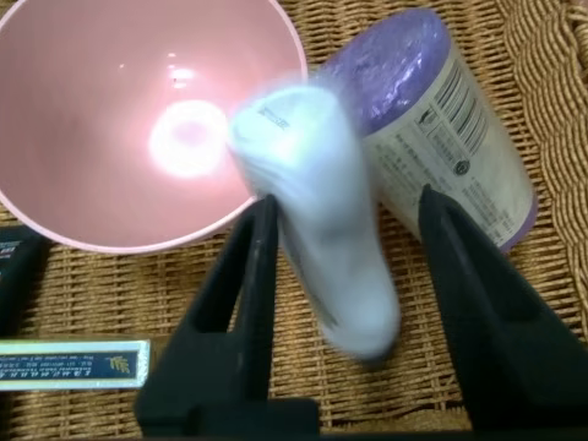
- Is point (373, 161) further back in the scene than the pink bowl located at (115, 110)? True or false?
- False
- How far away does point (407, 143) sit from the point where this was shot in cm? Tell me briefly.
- Point (407, 143) sits about 14.1 cm away.
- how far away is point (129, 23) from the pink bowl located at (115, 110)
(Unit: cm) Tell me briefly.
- Roughly 5.0 cm in a straight line.
